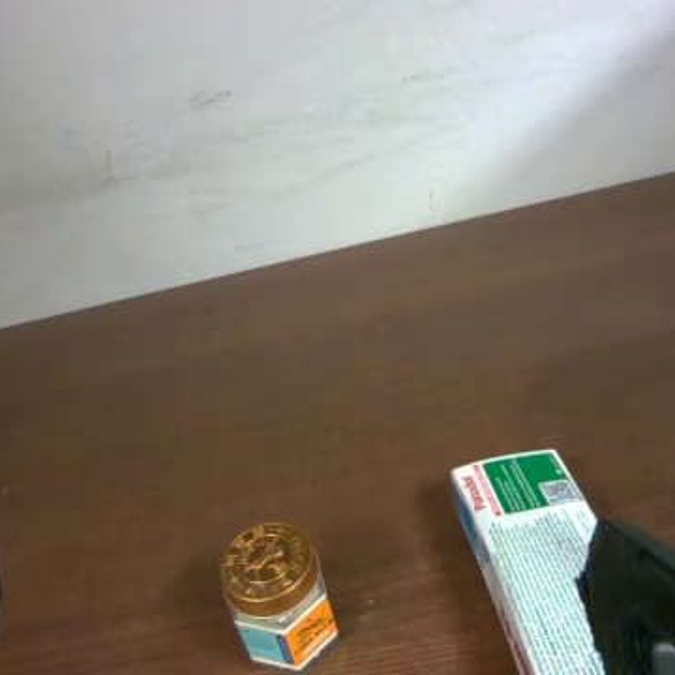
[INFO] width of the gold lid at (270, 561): 0.04 meters.
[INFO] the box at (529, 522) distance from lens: 0.26 meters.
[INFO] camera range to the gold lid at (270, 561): 0.24 meters.
